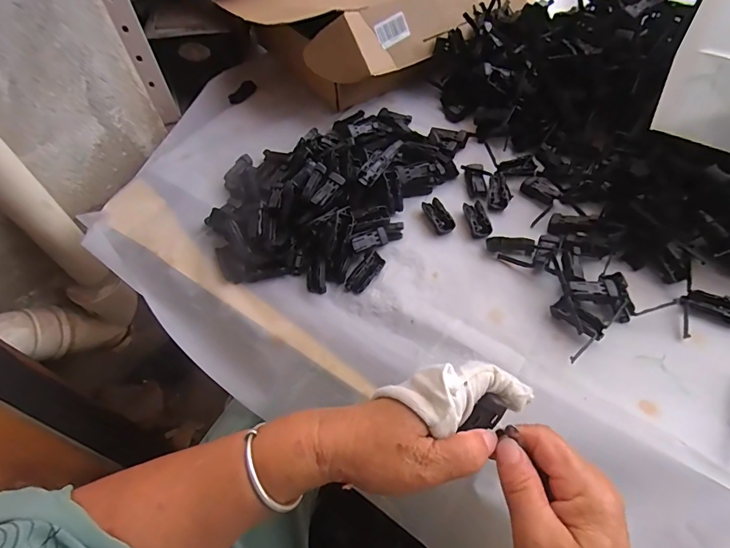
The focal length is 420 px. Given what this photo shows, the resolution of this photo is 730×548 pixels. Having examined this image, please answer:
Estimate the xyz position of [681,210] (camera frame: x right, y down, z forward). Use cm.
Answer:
(31.7, -6.3, 42.3)

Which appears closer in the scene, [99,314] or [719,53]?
[719,53]

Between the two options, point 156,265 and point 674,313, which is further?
point 156,265

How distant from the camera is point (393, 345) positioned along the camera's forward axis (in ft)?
1.30

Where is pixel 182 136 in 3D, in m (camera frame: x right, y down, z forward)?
(-0.251, -0.189, 0.581)

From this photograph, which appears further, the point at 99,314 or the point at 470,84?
the point at 99,314

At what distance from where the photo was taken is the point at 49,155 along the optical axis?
0.52 m

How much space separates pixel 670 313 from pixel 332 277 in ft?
1.06

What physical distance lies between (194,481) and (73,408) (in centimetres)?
54.5

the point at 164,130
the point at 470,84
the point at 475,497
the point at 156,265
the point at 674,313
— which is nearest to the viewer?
the point at 475,497

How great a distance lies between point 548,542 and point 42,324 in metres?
0.65

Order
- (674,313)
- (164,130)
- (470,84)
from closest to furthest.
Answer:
(674,313) < (470,84) < (164,130)

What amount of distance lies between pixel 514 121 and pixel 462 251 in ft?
0.67

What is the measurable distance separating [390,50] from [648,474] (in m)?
0.53

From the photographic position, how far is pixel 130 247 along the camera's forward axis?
18.51 inches

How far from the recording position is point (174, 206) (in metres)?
0.51

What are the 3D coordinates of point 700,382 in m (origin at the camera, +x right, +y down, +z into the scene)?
(0.287, 0.092, 0.361)

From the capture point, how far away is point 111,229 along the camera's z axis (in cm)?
48.7

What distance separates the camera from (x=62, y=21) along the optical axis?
18.48 inches

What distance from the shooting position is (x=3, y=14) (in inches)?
16.21

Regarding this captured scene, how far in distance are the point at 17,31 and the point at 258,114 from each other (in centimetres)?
26.8

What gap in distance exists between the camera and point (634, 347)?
382 millimetres

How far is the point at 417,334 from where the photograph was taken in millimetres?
402
